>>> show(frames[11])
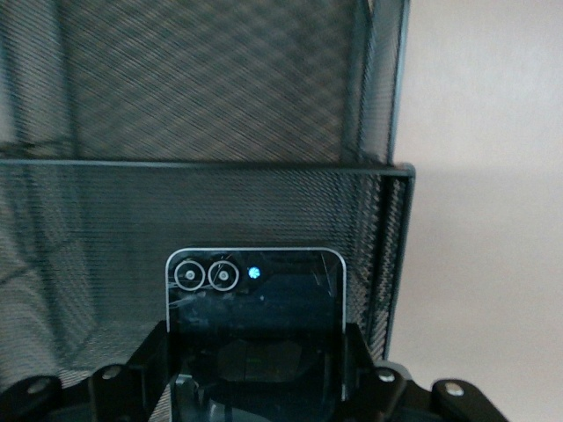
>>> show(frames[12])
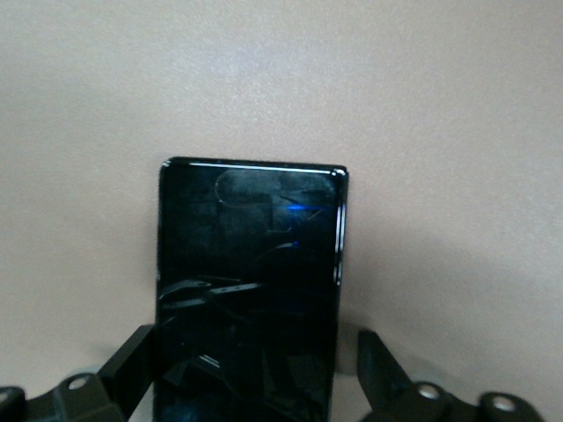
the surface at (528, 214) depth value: 0.13 m
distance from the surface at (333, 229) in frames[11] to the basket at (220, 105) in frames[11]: 0.15 m
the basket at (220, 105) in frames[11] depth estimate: 0.30 m
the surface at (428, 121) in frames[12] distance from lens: 0.13 m
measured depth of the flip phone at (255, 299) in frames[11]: 0.14 m
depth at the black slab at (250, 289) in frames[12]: 0.13 m
